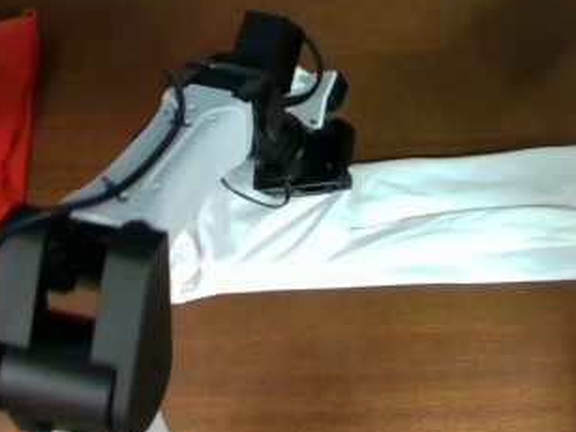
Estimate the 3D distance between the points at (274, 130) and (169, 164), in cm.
15.5
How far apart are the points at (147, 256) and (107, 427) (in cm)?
10.2
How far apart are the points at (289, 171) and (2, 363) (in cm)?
34.6
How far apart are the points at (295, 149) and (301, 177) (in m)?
0.040
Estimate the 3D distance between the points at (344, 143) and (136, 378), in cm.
37.0
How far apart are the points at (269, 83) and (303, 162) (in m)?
0.130
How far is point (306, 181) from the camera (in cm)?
81.2
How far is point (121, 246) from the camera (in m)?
0.470
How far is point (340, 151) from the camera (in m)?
0.806
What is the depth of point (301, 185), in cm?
81.3
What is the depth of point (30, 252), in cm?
47.3
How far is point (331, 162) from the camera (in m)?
0.806
